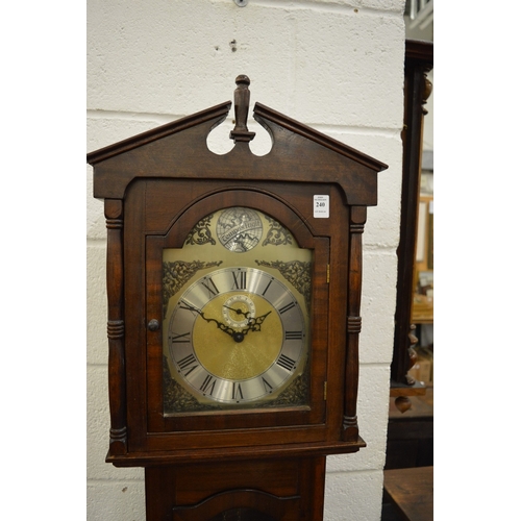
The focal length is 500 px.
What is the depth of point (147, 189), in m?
0.793
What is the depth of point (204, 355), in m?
0.826
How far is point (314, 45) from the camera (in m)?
1.090
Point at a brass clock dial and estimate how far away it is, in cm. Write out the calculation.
Location: (236, 315)
Endpoints: (227, 406), (246, 208)
Size in pixels = sqrt((246 - 227)**2 + (406 - 208)**2) = 199 px
Physical size ~ 33.3 cm
Distance from the camera = focal length * physical size / size in pixels = 500 * 33.3 / 199 = 83.7 cm
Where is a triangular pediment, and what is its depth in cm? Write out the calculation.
Location: (239, 162)
Endpoints: (89, 153), (385, 166)
Size in pixels = sqrt((385 - 89)**2 + (166 - 153)**2) = 296 px
Physical size ~ 47.8 cm
Distance from the camera = focal length * physical size / size in pixels = 500 * 47.8 / 296 = 80.7 cm
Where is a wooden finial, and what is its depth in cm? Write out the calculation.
Location: (242, 110)
Endpoints: (241, 141), (242, 74)
Size in pixels = sqrt((242 - 241)**2 + (141 - 74)**2) = 67 px
Physical size ~ 10.9 cm
Distance from the camera = focal length * physical size / size in pixels = 500 * 10.9 / 67 = 81.3 cm
